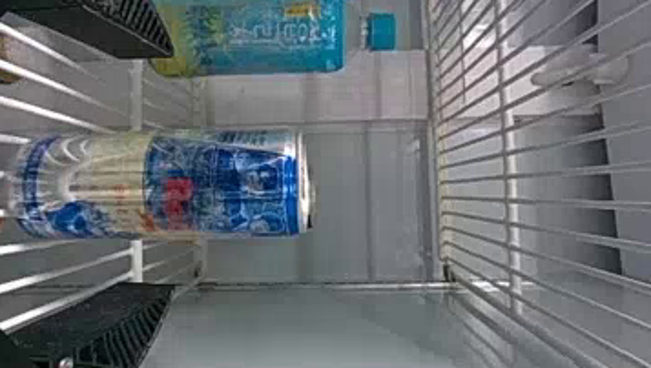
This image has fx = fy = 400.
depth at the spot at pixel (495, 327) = 309 millimeters
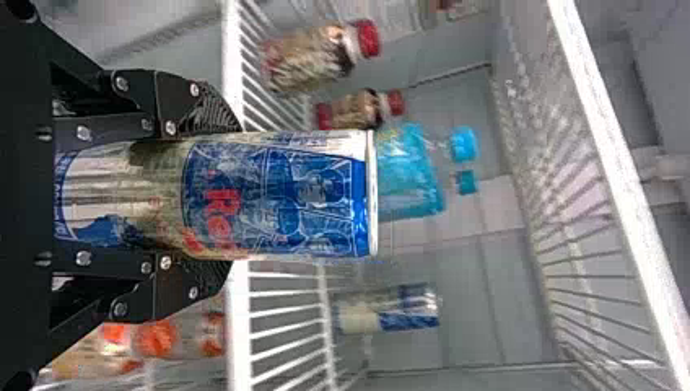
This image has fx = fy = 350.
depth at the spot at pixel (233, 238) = 133 millimeters
